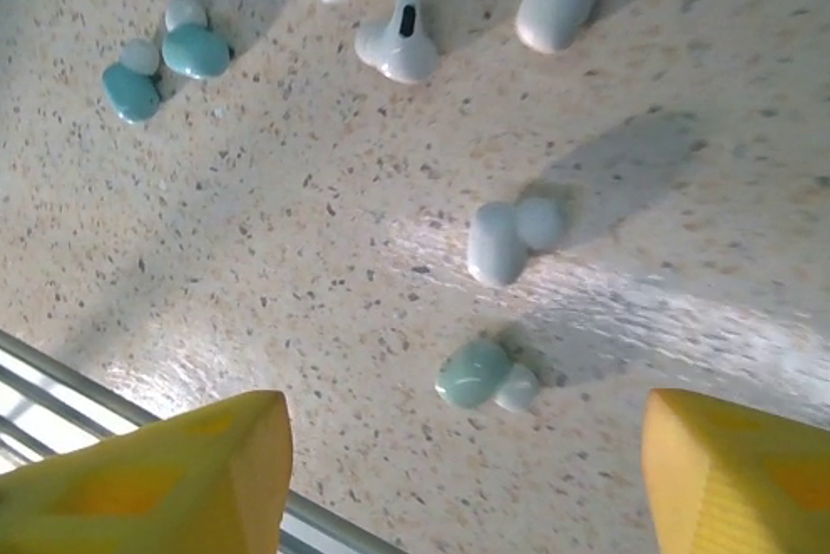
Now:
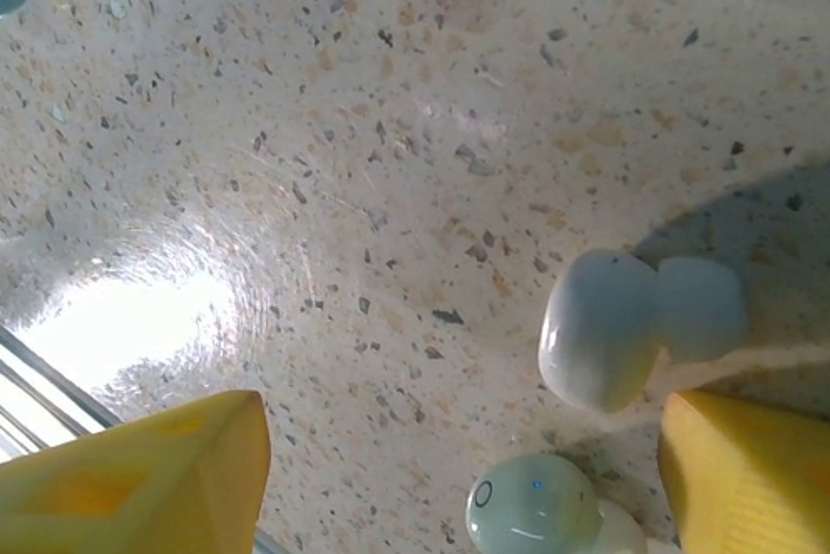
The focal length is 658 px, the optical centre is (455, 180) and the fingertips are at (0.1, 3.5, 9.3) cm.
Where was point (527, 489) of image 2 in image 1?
[471, 370]
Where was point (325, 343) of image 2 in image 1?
[345, 309]
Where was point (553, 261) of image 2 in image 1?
[474, 221]
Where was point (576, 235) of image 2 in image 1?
[484, 203]
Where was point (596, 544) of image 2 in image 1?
[508, 379]
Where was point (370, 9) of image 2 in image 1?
[374, 98]
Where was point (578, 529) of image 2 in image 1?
[498, 373]
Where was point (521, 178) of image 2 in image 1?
[455, 176]
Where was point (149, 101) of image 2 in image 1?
[234, 167]
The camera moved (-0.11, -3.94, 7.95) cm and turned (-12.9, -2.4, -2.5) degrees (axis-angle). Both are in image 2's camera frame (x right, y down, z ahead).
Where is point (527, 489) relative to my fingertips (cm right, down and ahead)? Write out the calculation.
Same point in image 1: (471, 370)
Lens distortion: small
Without the rotation = (471, 370) rotated by (12.9, 2.4, 2.5) degrees = (493, 218)
Disparity in y = 218 - 489 = -271 px
Pixels from centre = 218 - 180 = 38 px
Depth = (focal length * move down - pixels from centre * move ahead) / disparity = (658 * (-3.94) - 38 * 7.95) / (-271) = (-2592.52 - 302.1) / (-271) = -2894.62 / (-271) = 10.7 cm
Right of the camera = (x - centre x) * depth / focal length = (527 - 455) * 10.7 / 658 = 1.2 cm
Down from the camera = (y - centre y) * depth / focal length = (489 - 180) * 10.7 / 658 = 5.0 cm
Offset = (right, down, depth) - fingertips = (1.2, 5.0, 10.7) - (0.1, 3.5, 9.3) = (1.1, 1.5, 1.4) cm
Between the fingers? no
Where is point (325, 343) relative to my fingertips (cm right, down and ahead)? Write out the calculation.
Same point in image 1: (345, 309)
Lens distortion: small
Without the rotation = (345, 309) rotated by (12.9, 2.4, 2.5) degrees = (373, 155)
Disparity in y = 155 - 343 = -188 px
Pixels from centre = 155 - 180 = -25 px
Depth = (focal length * move down - pixels from centre * move ahead) / disparity = (658 * (-3.94) - (-25) * 7.95) / (-188) = (-2592.52 - (-198.75)) / (-188) = -2393.77 / (-188) = 12.7 cm
Right of the camera = (x - centre x) * depth / focal length = (325 - 455) * 12.7 / 658 = -2.5 cm
Down from the camera = (y - centre y) * depth / focal length = (343 - 180) * 12.7 / 658 = 3.1 cm
Offset = (right, down, depth) - fingertips = (-2.5, 3.1, 12.7) - (0.1, 3.5, 9.3) = (-2.6, -0.4, 3.4) cm
Between the fingers? no
